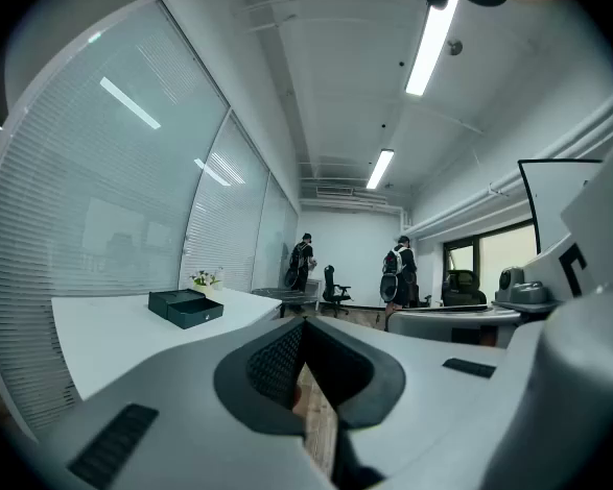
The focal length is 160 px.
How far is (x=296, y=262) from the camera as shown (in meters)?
3.515

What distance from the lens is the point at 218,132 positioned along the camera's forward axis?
105.3 centimetres

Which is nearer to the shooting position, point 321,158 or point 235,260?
point 235,260

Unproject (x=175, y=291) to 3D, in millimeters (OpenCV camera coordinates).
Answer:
(-690, 251, 682)

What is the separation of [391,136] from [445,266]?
3025 millimetres

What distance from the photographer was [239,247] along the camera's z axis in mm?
1682

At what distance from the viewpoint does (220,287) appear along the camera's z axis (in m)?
1.224

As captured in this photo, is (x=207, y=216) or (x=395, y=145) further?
(x=395, y=145)

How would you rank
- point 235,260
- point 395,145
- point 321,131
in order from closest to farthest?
point 235,260 < point 395,145 < point 321,131

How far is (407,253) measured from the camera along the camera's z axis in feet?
7.424

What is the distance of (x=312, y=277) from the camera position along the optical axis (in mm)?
4266

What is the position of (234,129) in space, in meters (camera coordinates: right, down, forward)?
(-0.718, -1.135, 1.259)

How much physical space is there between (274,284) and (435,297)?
11.534 ft

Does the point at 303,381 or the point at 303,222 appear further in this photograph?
the point at 303,222

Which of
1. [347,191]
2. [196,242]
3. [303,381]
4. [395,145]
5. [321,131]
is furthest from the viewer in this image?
[347,191]

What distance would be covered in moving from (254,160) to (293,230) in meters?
2.514

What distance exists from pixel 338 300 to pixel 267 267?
73.11 inches

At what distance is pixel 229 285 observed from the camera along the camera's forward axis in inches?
60.10

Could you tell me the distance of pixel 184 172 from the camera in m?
0.849

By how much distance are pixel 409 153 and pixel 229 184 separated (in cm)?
331.6

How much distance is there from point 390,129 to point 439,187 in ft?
5.750

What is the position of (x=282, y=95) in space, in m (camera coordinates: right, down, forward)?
(-0.409, -2.472, 1.969)

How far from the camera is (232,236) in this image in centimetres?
152.2
